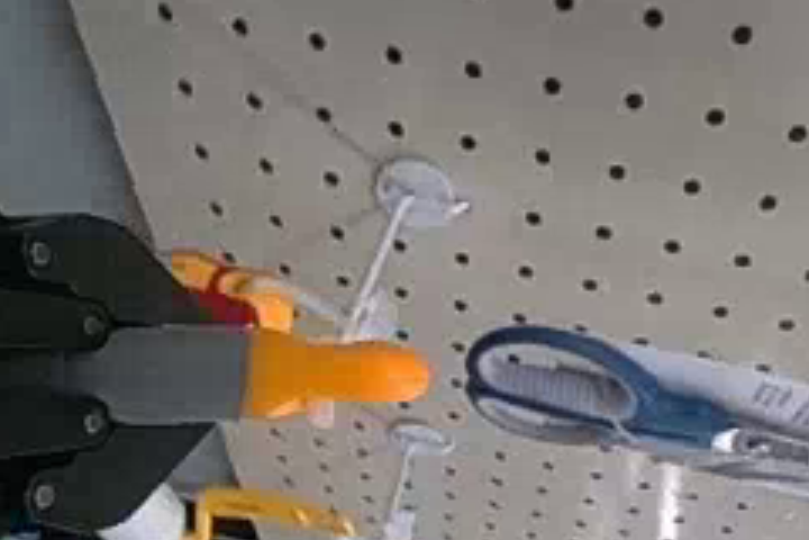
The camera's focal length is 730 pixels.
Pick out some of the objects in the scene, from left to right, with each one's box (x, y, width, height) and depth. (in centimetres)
- orange handled tool: [165, 250, 128, 81], 24.6 cm
- metal pegboard hook: [340, 159, 129, 182], 29.9 cm
- blue handled scissors: [465, 327, 277, 125], 24.5 cm

